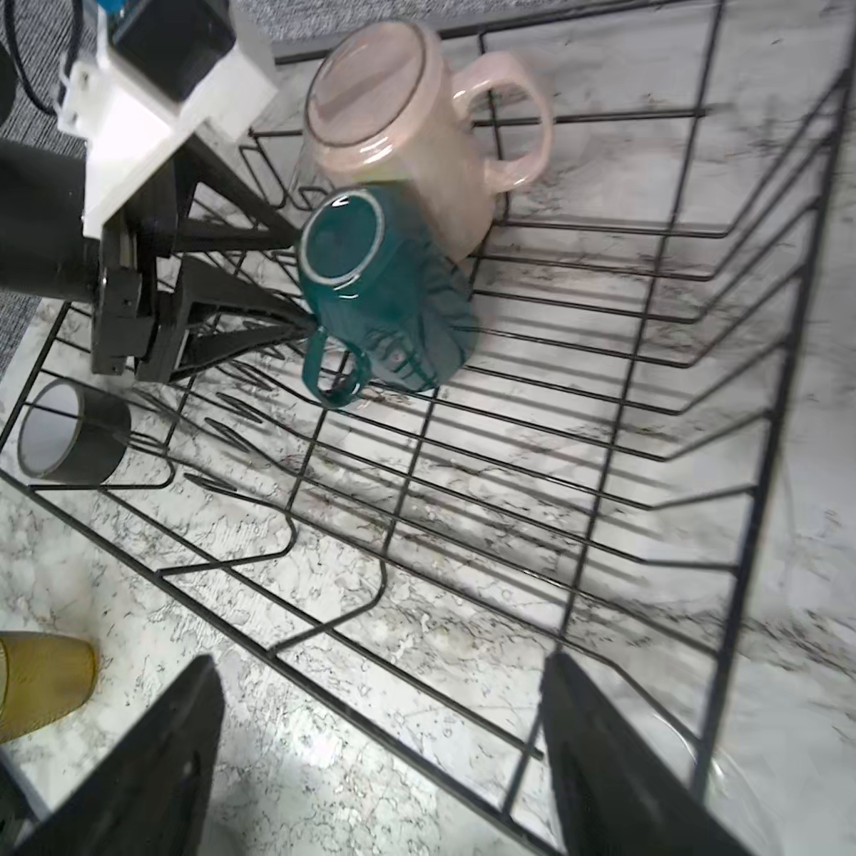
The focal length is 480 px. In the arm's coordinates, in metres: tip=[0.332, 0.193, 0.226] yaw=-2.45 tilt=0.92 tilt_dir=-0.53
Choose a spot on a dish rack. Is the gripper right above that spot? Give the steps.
Dish rack: pixel (513, 515)
Going straight down, the gripper lands at: (530, 648)
Gap right in the image ~ 0.001 m
Gap up in the image ~ 0.067 m
Image right, in the arm's axes = (cos(yaw), sin(yaw)) = (cos(-2.45), sin(-2.45)) = (-0.770, -0.638)
Image up, in the arm's axes = (-sin(yaw), cos(yaw)) = (0.638, -0.770)
Move = gap right * image right + gap up * image up = 0.001 * (-0.770, -0.638) + 0.067 * (0.638, -0.770) = (0.042, -0.052) m
Goal = tip + move = (0.332, 0.193) + (0.042, -0.052) = (0.374, 0.141) m
Distance to move = sqrt(0.042**2 + (-0.052)**2) = 0.067 m
Lined up (within 0.02 m)? 0.067 >= 0.02, so no
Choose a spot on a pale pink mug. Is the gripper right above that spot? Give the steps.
Pale pink mug: pixel (389, 129)
Going straight down, the gripper lands at: (530, 648)
Gap right in the image ~ -0.027 m
Gap up in the image ~ 0.234 m
Image right, in the arm's axes = (cos(yaw), sin(yaw)) = (cos(-2.45), sin(-2.45)) = (-0.770, -0.638)
Image up, in the arm's axes = (-sin(yaw), cos(yaw)) = (0.638, -0.770)
Move = gap right * image right + gap up * image up = -0.027 * (-0.770, -0.638) + 0.234 * (0.638, -0.770) = (0.170, -0.163) m
Goal = tip + move = (0.332, 0.193) + (0.170, -0.163) = (0.502, 0.030) m
Distance to move = sqrt(0.170**2 + (-0.163)**2) = 0.236 m
Lined up (within 0.02 m)? 0.236 >= 0.02, so no
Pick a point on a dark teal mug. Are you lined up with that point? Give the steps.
Dark teal mug: pixel (389, 295)
Going straight down, the gripper lands at: (530, 648)
Gap right in the image ~ -0.029 m
Gap up in the image ~ 0.141 m
Image right, in the arm's axes = (cos(yaw), sin(yaw)) = (cos(-2.45), sin(-2.45)) = (-0.770, -0.638)
Image up, in the arm's axes = (-sin(yaw), cos(yaw)) = (0.638, -0.770)
Move = gap right * image right + gap up * image up = -0.029 * (-0.770, -0.638) + 0.141 * (0.638, -0.770) = (0.112, -0.090) m
Goal = tip + move = (0.332, 0.193) + (0.112, -0.090) = (0.444, 0.103) m
Distance to move = sqrt(0.112**2 + (-0.090)**2) = 0.144 m
Lined up (within 0.02 m)? 0.144 >= 0.02, so no
